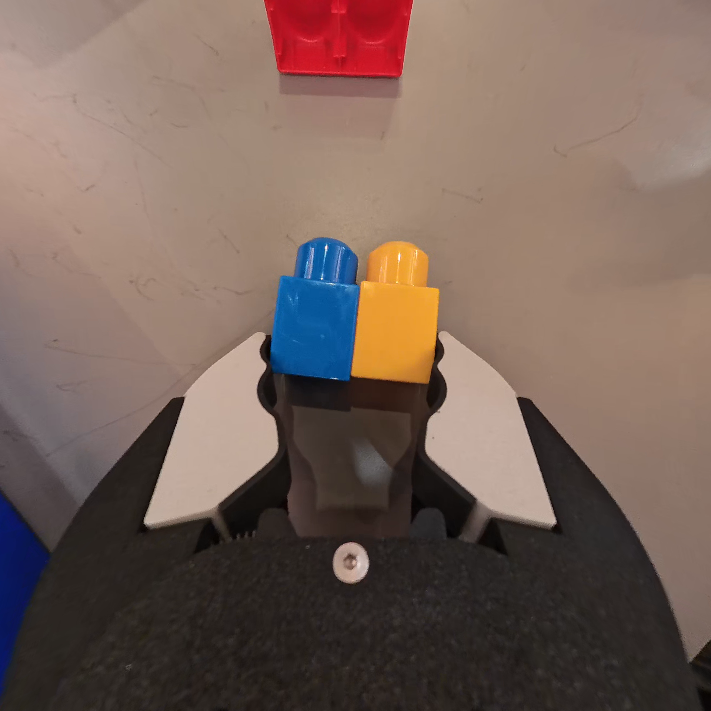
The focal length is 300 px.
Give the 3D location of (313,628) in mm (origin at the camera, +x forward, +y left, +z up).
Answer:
(42, 6, -38)

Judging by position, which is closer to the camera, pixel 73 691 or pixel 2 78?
pixel 73 691

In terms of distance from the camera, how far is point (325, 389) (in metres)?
0.143

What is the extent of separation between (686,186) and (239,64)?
0.790 feet

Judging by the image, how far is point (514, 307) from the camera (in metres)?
0.148

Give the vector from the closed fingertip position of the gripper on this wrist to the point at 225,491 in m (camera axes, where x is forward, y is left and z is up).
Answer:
(-0.080, 0.026, -0.039)

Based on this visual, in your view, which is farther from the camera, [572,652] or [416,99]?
[416,99]

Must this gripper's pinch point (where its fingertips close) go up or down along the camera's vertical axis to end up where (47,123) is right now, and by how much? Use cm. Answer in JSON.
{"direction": "up", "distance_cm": 10.7}

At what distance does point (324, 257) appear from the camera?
4.69 inches

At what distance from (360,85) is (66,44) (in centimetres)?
15.3

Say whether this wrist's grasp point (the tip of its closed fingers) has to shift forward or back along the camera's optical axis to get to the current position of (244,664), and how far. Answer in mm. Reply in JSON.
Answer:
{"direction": "back", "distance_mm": 104}

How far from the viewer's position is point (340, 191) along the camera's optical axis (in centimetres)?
15.1

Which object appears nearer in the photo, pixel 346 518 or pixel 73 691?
pixel 73 691

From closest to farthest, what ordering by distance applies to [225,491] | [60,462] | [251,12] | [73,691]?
[73,691] → [225,491] → [60,462] → [251,12]

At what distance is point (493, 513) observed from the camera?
6.0cm

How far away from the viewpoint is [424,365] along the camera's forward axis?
11.4cm

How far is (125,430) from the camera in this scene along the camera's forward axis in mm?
139

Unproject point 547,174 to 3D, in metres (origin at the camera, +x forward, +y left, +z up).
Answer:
(0.154, -0.099, 0.093)

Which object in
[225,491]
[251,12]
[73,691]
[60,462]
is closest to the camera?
[73,691]

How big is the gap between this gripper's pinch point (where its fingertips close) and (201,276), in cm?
8.0

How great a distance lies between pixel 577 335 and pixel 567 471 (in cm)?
10.7

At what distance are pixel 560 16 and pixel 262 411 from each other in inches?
9.99

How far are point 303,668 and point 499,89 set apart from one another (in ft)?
0.760

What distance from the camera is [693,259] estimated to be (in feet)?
0.498

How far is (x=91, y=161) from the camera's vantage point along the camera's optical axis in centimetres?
14.9

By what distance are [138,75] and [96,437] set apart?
0.183m

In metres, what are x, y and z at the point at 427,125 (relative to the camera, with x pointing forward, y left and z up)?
(0.155, -0.038, 0.119)
